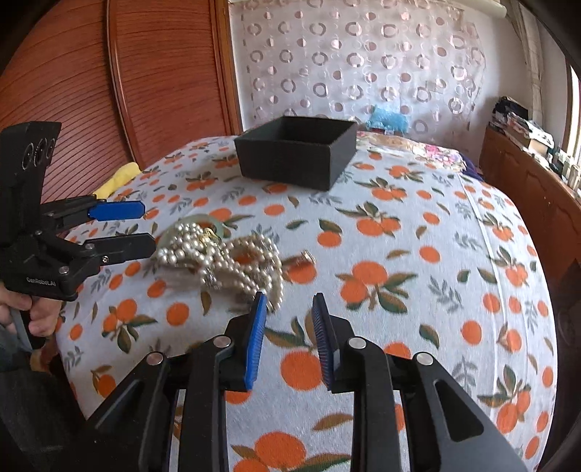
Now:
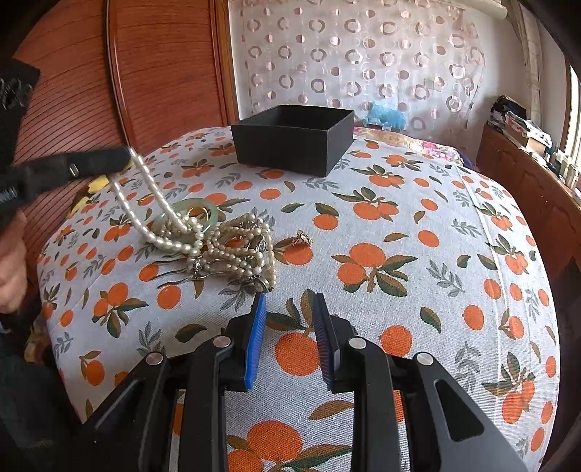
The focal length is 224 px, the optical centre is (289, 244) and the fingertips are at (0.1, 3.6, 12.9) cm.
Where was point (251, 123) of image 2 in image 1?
[255, 137]
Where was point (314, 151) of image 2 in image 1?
[317, 166]
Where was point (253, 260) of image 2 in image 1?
[258, 279]
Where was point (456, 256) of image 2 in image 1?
[456, 271]
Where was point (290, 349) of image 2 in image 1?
[295, 366]
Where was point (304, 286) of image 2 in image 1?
[308, 305]
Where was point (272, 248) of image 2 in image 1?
[278, 265]
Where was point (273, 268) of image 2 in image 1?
[277, 289]
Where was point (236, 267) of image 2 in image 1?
[243, 284]
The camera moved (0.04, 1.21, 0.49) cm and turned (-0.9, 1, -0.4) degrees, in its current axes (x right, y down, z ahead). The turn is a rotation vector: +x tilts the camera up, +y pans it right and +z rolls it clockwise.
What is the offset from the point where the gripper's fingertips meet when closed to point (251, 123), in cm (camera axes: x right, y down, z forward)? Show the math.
Same point in image 1: (255, 137)
Lens distortion: too large to triangulate
Depth: about 27.5 cm
Right of the camera: about -5.2 cm
Down from the camera: about -16.9 cm
Offset = (right, down, depth) - fingertips = (-5.2, -16.9, 27.5) - (0.1, 3.6, 12.9) = (-5.3, -20.5, 14.6) cm
Would closing now pinch that exact spot? no
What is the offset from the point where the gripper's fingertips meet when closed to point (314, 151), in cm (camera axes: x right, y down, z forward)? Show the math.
Same point in image 1: (317, 166)
Lens distortion: too large to triangulate
Depth: about 22.5 cm
Right of the camera: about 2.7 cm
Down from the camera: about -10.0 cm
Offset = (right, down, depth) - fingertips = (2.7, -10.0, 22.5) - (0.1, 3.6, 12.9) = (2.6, -13.6, 9.6) cm
Would closing now pinch that exact spot? no
